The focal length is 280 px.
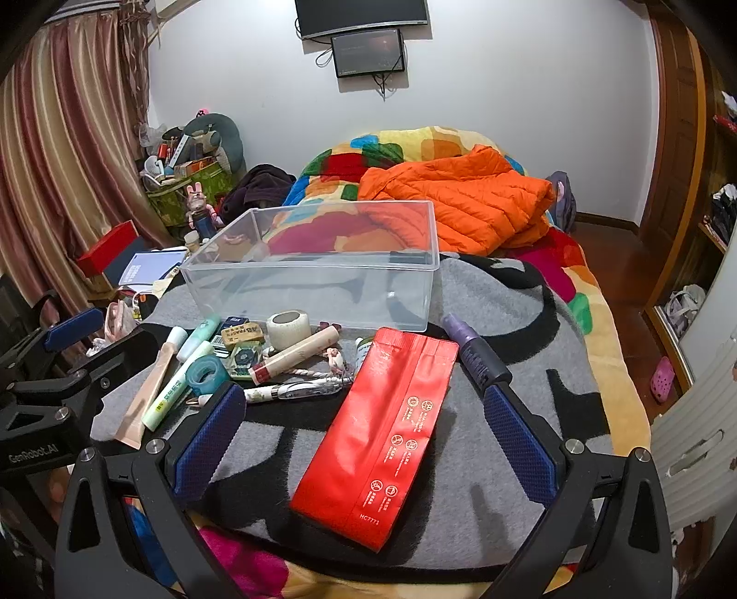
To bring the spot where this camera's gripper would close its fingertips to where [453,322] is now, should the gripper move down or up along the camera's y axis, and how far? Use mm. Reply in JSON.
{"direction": "up", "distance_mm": 22}

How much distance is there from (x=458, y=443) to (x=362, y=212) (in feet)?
0.943

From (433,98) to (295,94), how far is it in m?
0.852

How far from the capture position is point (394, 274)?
22.1cm

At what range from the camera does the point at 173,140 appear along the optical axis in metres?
1.433

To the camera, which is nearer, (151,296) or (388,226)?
(388,226)

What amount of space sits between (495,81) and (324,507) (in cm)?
192.9

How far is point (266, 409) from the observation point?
7.99 inches

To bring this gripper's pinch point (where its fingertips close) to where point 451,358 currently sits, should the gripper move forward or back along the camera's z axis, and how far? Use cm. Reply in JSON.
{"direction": "forward", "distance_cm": 3.0}

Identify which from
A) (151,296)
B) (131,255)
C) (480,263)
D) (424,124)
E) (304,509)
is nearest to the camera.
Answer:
(304,509)

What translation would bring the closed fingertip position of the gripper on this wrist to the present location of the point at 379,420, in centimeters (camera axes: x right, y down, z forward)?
(0.8, 2.6, 1.8)

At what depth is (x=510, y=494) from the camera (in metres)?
0.133

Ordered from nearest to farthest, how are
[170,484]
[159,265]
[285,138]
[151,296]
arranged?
[170,484]
[151,296]
[159,265]
[285,138]

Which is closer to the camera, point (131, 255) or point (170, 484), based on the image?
point (170, 484)

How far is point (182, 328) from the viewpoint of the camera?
0.892 feet

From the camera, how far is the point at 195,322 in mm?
302

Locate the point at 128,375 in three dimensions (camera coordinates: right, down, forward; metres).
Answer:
(-0.265, 0.079, 0.234)

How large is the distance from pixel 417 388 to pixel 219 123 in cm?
208.8

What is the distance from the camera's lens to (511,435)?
82mm

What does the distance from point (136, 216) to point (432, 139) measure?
1811mm

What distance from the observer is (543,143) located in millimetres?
1331

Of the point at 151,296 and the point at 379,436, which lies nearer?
the point at 379,436

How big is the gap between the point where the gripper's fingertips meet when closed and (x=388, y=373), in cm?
3.7

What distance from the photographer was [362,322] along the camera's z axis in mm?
263

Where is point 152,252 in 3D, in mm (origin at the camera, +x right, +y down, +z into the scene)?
(-780, -198, 836)

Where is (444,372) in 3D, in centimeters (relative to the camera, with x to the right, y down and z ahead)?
(4.7, 3.8, 15.6)

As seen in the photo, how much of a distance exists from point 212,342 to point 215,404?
20.0cm
